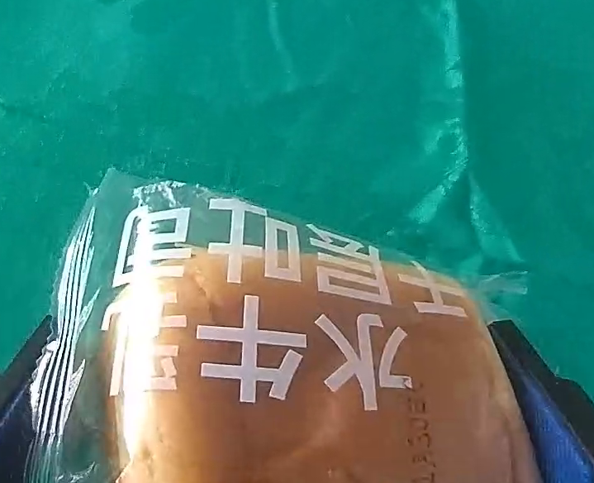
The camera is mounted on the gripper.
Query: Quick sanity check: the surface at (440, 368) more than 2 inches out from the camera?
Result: yes
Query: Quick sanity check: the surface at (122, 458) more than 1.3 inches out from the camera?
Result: yes
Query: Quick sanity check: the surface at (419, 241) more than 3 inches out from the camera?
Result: yes
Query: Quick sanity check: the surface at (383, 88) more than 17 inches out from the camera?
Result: no
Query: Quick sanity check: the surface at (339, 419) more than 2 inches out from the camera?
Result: yes
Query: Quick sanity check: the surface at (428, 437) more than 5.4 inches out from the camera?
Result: no
